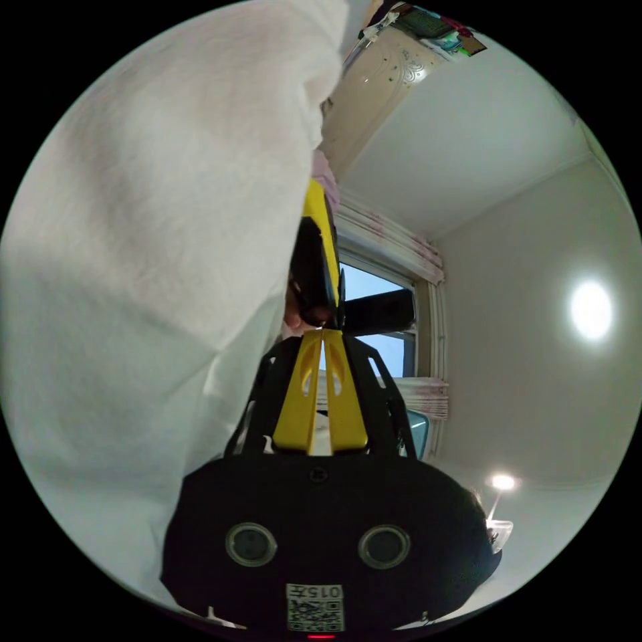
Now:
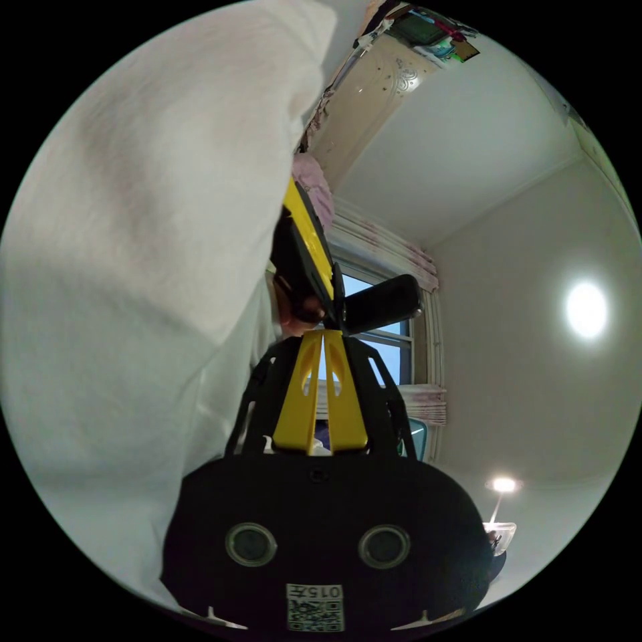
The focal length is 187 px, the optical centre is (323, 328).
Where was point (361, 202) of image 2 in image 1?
[366, 193]
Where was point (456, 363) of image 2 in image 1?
[459, 357]
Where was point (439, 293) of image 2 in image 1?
[444, 285]
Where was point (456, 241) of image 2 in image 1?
[462, 234]
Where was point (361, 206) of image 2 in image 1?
[366, 196]
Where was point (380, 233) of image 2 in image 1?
[386, 224]
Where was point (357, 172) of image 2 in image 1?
[363, 162]
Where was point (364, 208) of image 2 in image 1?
[369, 199]
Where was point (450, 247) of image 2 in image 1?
[456, 240]
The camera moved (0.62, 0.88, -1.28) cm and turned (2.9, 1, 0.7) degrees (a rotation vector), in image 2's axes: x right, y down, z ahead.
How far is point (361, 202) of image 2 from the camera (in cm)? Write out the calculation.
In image 1: (366, 193)
Lens distortion: too large to triangulate
Depth ≈ 289.0 cm
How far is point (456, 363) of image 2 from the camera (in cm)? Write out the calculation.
In image 1: (459, 357)
Lens distortion: too large to triangulate
Depth ≈ 263.8 cm
